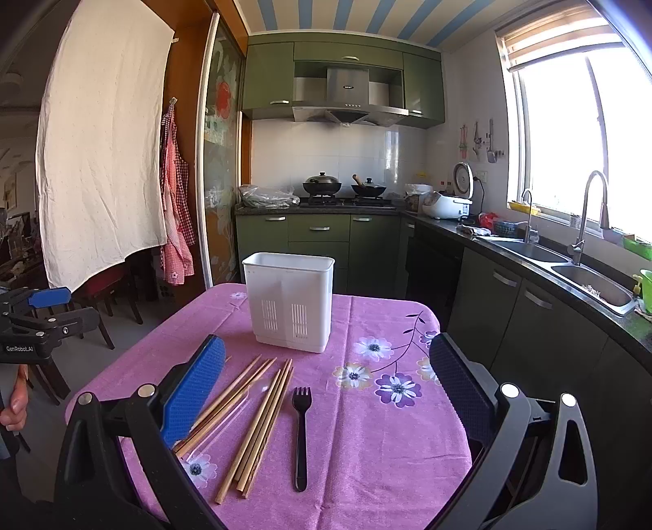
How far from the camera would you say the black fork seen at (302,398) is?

roughly 31.4 centimetres

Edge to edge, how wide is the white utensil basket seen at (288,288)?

roughly 14.1 centimetres

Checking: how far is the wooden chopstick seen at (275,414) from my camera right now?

roughly 28.9 centimetres

